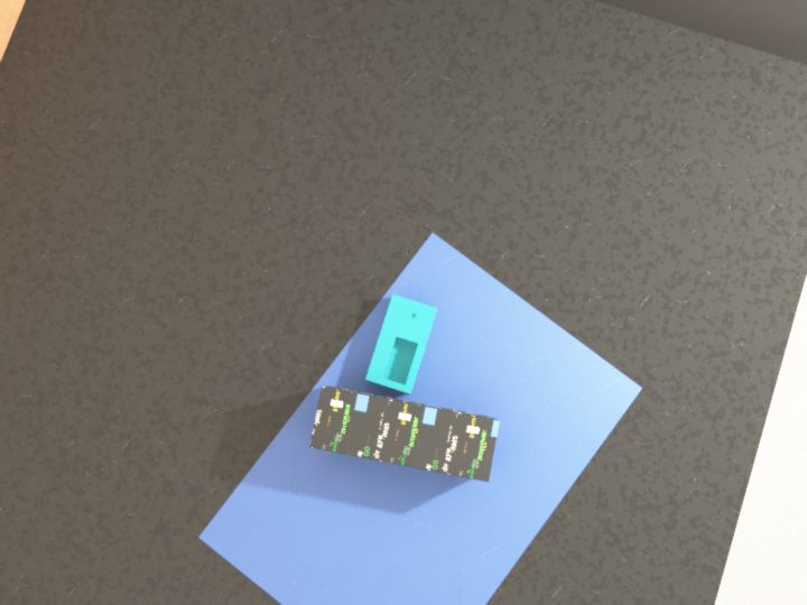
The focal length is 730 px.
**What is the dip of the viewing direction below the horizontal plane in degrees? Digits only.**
84

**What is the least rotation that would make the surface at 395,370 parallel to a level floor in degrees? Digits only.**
0

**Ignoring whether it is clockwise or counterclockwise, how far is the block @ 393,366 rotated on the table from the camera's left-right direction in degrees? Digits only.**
72

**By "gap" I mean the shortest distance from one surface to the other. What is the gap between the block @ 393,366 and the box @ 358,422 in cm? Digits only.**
0.8

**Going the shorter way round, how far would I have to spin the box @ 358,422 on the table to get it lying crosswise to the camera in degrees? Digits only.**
11

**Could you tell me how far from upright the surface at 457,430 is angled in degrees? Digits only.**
90

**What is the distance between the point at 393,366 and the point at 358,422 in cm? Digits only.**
9.0

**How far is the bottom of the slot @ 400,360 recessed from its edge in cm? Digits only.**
1.7

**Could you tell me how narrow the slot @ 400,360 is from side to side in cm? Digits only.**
2.5

